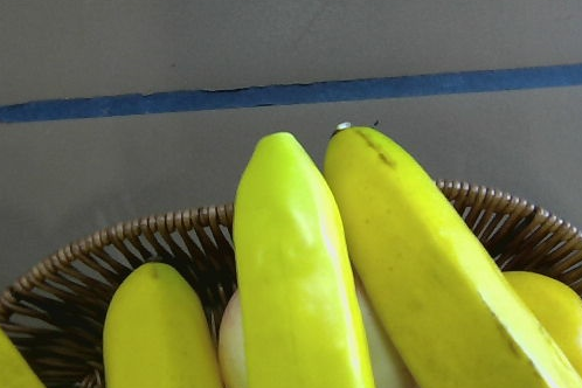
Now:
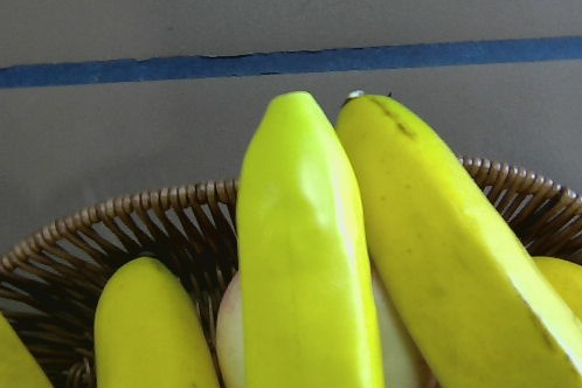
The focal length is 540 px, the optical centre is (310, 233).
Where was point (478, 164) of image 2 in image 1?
[458, 186]
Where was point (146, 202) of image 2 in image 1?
[153, 226]
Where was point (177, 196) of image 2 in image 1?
[181, 220]
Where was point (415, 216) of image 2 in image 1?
[395, 238]
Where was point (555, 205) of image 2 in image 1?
[530, 223]
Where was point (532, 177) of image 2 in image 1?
[507, 198]
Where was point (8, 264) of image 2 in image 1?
[27, 284]
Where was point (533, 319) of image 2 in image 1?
[500, 329]
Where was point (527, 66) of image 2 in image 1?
[504, 94]
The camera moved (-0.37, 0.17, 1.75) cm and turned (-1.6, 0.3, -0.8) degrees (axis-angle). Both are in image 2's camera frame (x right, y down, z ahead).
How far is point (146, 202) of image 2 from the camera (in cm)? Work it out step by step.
Match in image 1: (153, 226)
Lens distortion: small
With the camera's turn undone = (153, 226) rotated by (1.6, -0.3, 0.8) degrees = (150, 209)
Disparity in y = 209 - 202 = 7 px, too small to triangulate
Estimated depth ≈ 19.6 cm
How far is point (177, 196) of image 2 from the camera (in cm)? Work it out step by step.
Match in image 1: (181, 220)
Lens distortion: small
With the camera's turn undone = (181, 220) rotated by (1.6, -0.3, 0.8) degrees = (178, 203)
Disparity in y = 203 - 196 = 7 px, too small to triangulate
Estimated depth ≈ 19.6 cm
